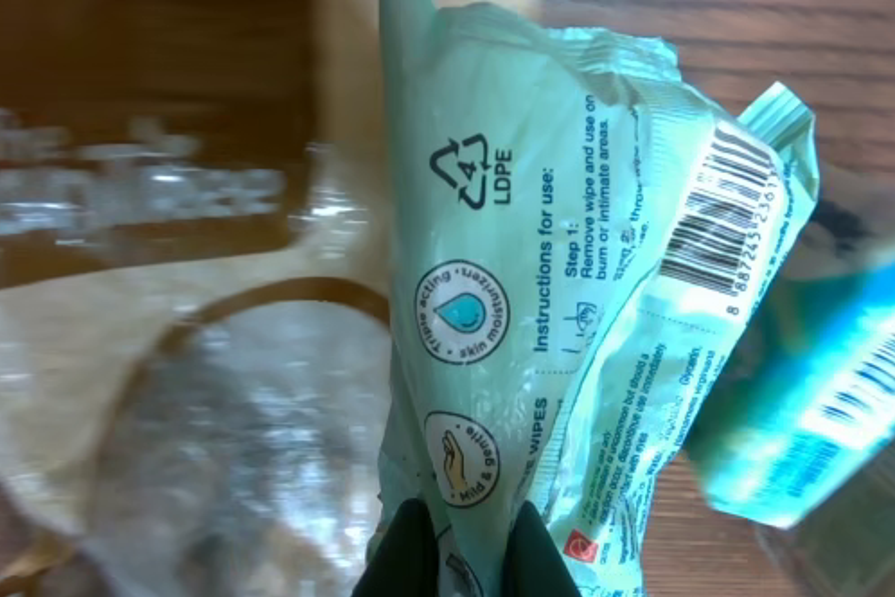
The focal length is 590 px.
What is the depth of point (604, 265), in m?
0.08
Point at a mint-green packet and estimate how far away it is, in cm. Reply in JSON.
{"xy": [601, 205], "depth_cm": 7.5}
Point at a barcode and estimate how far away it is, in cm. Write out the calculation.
Position in the image: (714, 241)
Edges: (701, 287), (745, 141)
Span in the image = sqrt((745 - 701)^2 + (287 - 141)^2) = 152 px
Real span: about 2.3 cm
Depth = focal length * real span / span in the image = 590 * 2.3 / 152 = 8.9 cm
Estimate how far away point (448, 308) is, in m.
0.07
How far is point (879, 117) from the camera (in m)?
0.14
